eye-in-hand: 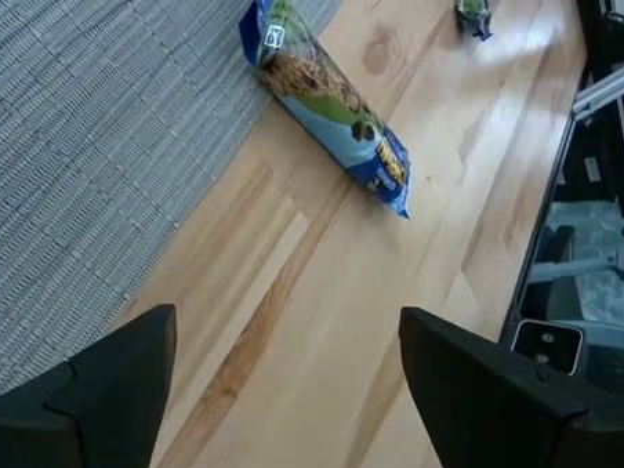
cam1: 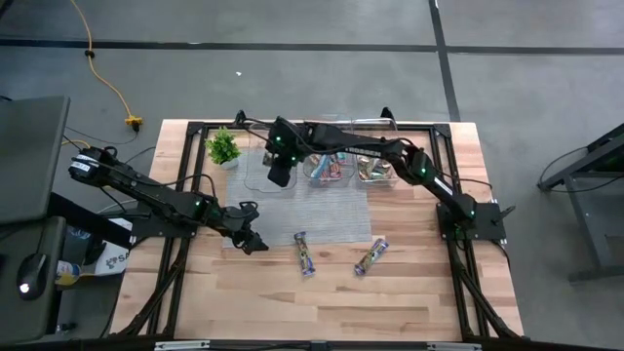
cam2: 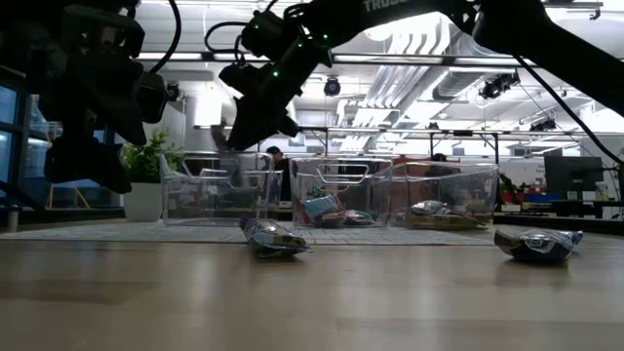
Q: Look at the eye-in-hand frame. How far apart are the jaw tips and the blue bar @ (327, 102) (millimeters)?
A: Approximately 115 millimeters.
